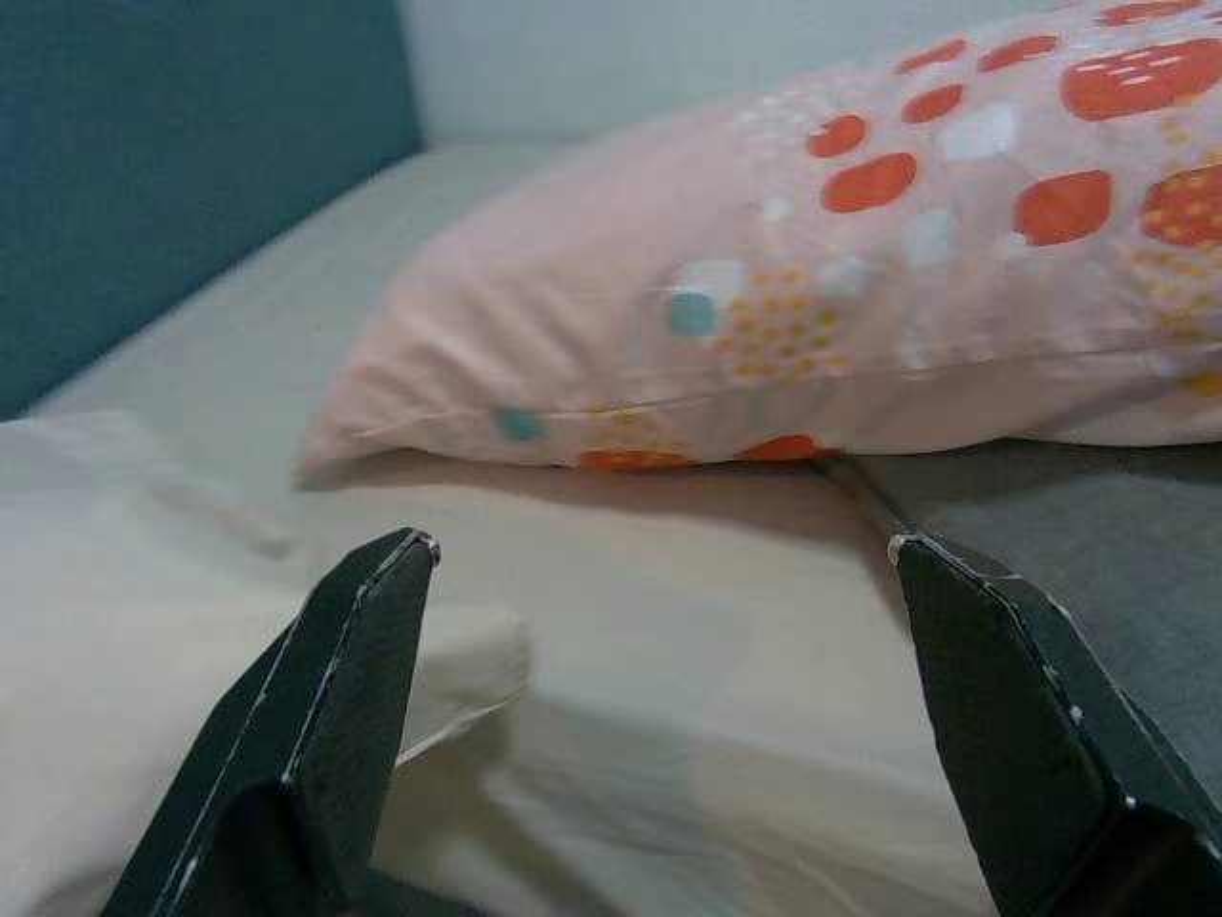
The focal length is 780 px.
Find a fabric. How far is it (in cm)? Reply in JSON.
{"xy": [948, 247], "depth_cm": 28.4}
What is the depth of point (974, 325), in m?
0.292
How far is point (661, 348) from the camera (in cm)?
35.7
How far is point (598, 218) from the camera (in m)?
0.366
